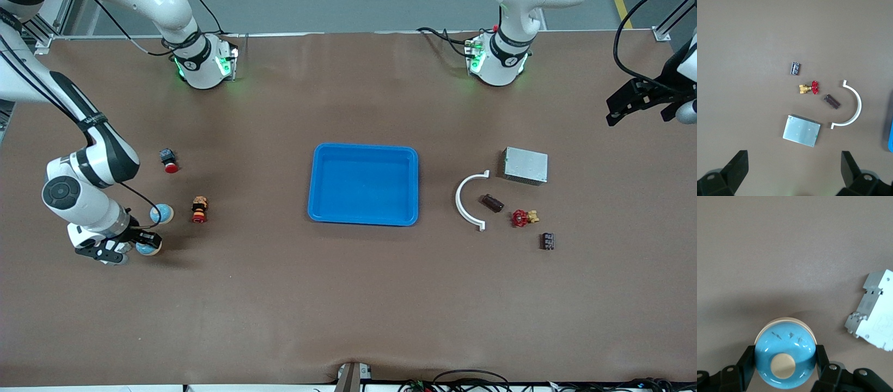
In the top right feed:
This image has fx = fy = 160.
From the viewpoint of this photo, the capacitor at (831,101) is 60.4cm away.
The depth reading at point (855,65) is 59.4cm.
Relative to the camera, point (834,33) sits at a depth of 59.1cm.
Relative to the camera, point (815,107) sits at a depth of 63.7cm.
